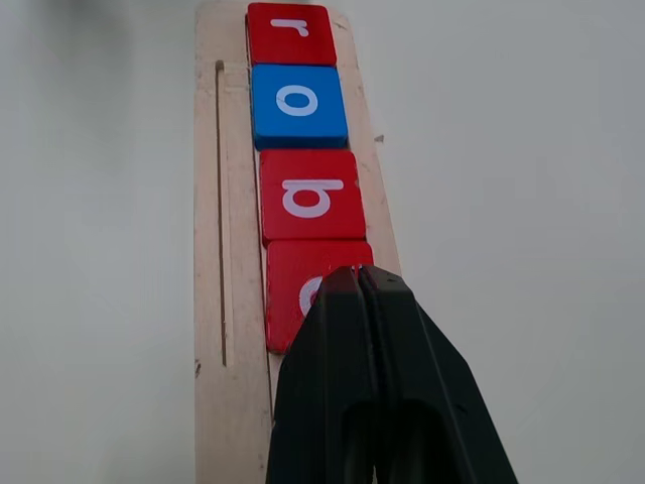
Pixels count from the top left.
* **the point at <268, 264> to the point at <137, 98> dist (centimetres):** 9
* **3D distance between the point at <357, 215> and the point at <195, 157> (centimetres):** 6
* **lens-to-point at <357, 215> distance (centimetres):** 12
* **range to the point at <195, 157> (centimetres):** 13
